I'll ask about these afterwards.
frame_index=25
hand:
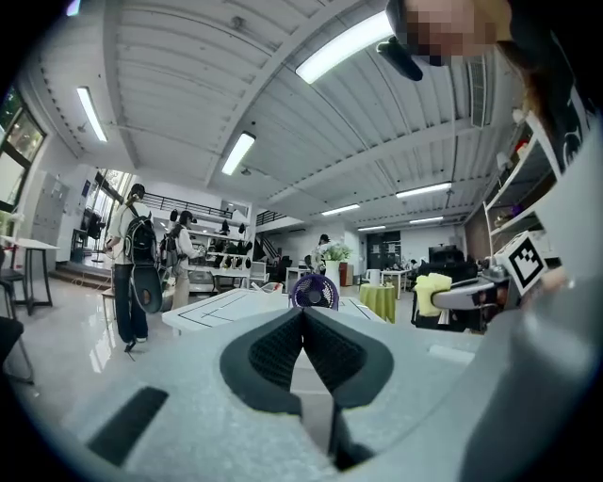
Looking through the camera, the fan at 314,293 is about 1.5 feet away.
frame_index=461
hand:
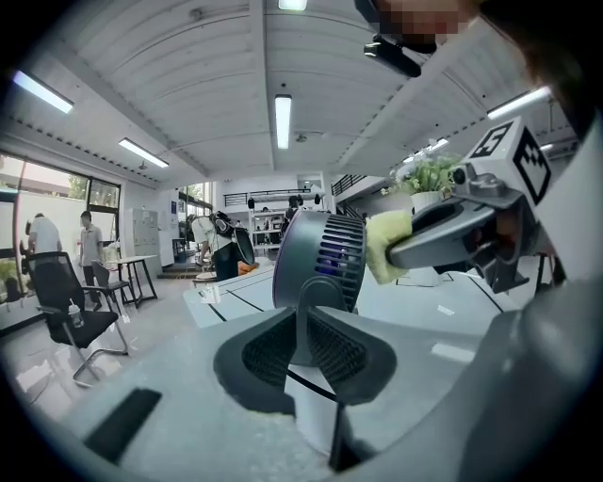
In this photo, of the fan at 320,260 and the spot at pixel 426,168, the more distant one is the spot at pixel 426,168.
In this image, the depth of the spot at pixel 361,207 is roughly 17.1 feet.
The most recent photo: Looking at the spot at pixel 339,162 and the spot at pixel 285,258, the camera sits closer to the spot at pixel 285,258.
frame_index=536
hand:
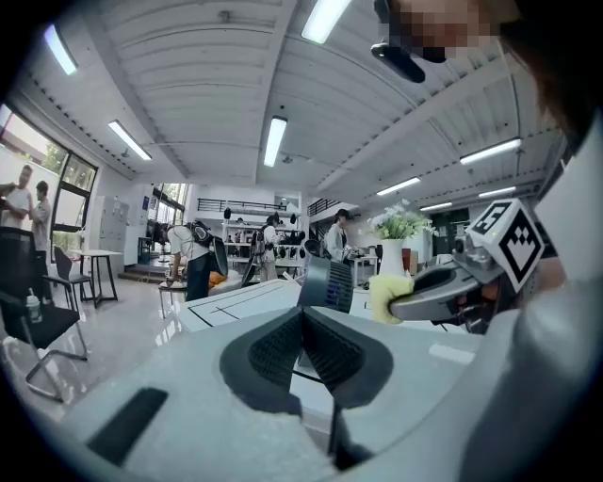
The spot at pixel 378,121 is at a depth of 5.5 feet.
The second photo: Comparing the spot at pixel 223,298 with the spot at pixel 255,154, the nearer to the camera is the spot at pixel 223,298.
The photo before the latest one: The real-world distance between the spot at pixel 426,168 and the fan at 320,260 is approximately 1.2 feet.
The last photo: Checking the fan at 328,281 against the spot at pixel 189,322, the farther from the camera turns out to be the spot at pixel 189,322.
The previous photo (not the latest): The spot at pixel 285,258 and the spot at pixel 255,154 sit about 12.0 feet from each other.
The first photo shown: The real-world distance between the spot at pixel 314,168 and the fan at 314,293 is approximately 9.5 feet.
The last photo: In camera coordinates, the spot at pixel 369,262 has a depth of 14.9 feet.
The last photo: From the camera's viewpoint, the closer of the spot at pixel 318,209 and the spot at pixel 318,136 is the spot at pixel 318,136.
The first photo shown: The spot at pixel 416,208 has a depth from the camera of 13.2 feet.
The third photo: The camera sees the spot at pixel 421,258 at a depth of 14.1 feet.
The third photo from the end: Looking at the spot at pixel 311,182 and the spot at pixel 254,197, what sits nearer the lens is the spot at pixel 311,182.
